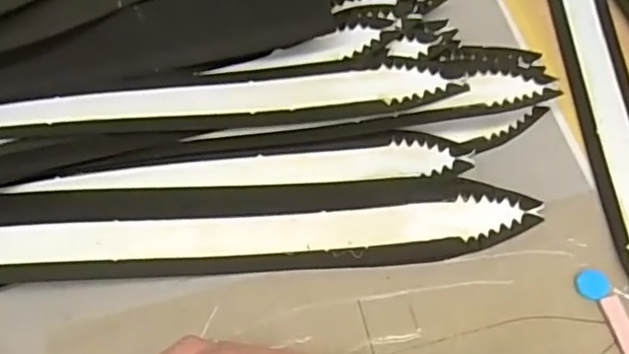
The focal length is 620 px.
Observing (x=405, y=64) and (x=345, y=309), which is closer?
(x=345, y=309)

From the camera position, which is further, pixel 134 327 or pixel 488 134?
pixel 488 134

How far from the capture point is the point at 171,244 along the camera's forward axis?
11.93 inches

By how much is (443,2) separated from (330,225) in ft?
0.523

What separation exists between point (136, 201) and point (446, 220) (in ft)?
0.506

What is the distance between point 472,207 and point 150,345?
169 mm

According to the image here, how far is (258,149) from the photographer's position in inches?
12.77

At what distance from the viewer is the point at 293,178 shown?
0.322m

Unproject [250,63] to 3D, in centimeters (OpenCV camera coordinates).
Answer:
(-3.4, -6.1, 34.2)

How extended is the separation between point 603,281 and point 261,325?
0.557ft

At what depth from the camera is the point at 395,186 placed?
1.043ft

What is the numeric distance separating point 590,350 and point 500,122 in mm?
129

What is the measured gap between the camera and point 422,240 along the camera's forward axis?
306mm

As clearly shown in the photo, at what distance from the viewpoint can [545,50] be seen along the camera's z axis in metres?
0.366

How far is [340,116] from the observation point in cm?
32.4

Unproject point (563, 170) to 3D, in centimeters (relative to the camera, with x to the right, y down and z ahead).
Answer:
(13.6, -0.3, 32.9)

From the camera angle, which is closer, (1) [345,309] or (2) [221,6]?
(1) [345,309]

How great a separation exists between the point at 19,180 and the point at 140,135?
0.061 m

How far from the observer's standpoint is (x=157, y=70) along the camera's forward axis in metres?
0.345

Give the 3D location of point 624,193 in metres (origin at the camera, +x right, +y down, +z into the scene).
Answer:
(0.165, 0.008, 0.318)

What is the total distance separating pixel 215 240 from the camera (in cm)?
30.5
